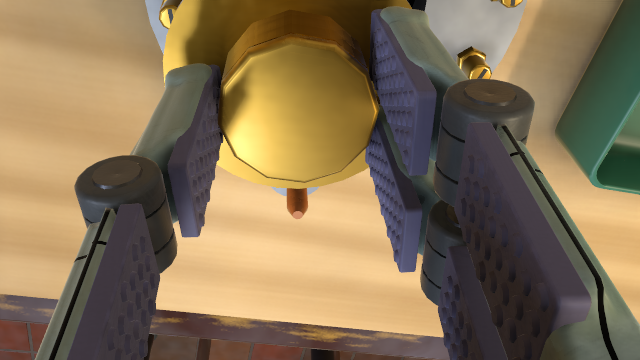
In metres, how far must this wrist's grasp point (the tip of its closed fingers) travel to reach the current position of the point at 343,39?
0.024

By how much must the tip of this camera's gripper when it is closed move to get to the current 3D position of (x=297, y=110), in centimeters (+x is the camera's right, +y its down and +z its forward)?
(0.0, -0.4, 0.0)

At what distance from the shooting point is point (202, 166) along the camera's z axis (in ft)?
0.366

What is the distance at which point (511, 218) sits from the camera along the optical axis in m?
0.067

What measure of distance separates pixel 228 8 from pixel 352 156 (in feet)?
0.160

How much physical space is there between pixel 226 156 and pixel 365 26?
0.055 m

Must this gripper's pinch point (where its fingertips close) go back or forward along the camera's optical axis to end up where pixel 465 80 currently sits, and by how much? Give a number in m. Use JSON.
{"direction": "back", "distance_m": 0.034}

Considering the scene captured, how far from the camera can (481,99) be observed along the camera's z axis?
88 millimetres

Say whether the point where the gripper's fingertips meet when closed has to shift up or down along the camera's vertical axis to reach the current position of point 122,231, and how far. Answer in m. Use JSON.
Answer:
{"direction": "down", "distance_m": 0.021}

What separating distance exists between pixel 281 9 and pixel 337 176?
0.054m

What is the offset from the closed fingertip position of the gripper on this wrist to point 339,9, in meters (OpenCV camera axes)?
(0.010, -0.030, 0.008)

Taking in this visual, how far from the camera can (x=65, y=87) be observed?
0.258m

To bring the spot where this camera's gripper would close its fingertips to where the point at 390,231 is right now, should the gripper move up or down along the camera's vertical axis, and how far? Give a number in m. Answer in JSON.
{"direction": "down", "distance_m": 0.025}

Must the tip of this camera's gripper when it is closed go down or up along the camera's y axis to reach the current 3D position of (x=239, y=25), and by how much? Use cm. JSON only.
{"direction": "up", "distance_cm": 2.7}

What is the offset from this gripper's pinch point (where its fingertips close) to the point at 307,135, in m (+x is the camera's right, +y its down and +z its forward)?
(0.002, 0.002, 0.004)

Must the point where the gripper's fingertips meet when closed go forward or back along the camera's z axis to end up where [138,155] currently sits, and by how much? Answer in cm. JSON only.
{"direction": "back", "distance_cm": 2.7}

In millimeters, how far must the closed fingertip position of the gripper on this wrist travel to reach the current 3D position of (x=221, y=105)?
19

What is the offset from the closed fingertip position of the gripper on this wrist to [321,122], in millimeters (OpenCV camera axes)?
(6, -1, 2)

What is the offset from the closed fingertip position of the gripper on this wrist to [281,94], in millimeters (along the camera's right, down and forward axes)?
(-4, -7, -3)

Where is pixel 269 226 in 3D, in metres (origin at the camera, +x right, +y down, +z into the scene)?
(-0.030, 0.027, 0.314)
